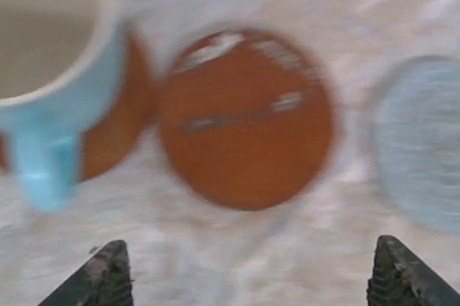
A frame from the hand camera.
Prompt: If the dark brown disc tows the light blue cup behind it, which way is the pair heading in the image, right or left? Answer in JSON.
Response: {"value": "right"}

Prompt: Suppose the light blue cup is to be moved into the dark brown disc's column of the photo. Is the needed shift toward the left? Answer in JSON.
Response: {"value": "no"}

Prompt: To lose sight of the grey-blue coaster @ (451, 144) as quickly as possible by panning, which way should the camera go, left or right? Answer in JSON.
Response: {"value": "left"}

Prompt: Scanning the photo bottom row first and moving up, which gets encountered earlier, the light blue cup or the dark brown disc? Answer in JSON.
Response: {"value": "the dark brown disc"}

